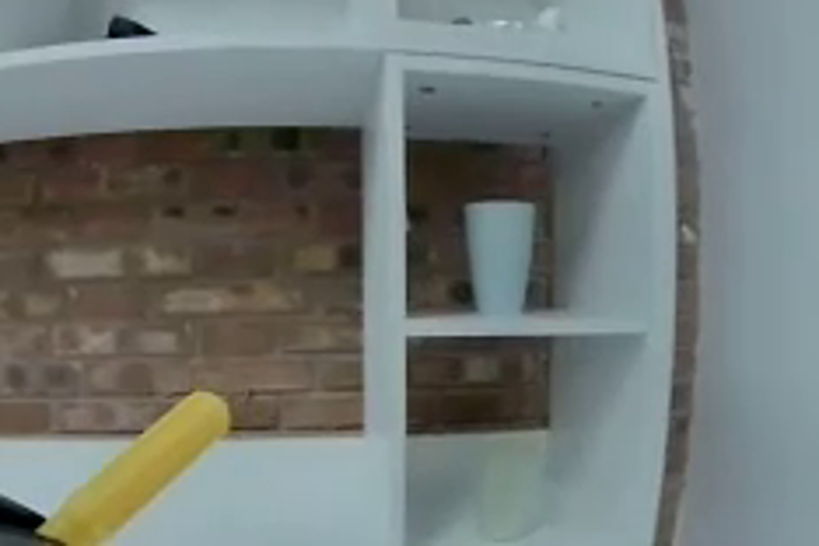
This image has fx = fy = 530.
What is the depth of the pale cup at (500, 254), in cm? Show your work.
True span ≈ 12.4 cm
Edge pixels: (500, 201), (500, 316)
Apparent span = 316 - 201 = 115 px
Depth = focal length × true span / apparent span = 530 × 12.4 / 115 = 57.1 cm
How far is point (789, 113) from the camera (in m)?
0.597
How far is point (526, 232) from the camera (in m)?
0.551
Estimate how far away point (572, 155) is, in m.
0.625
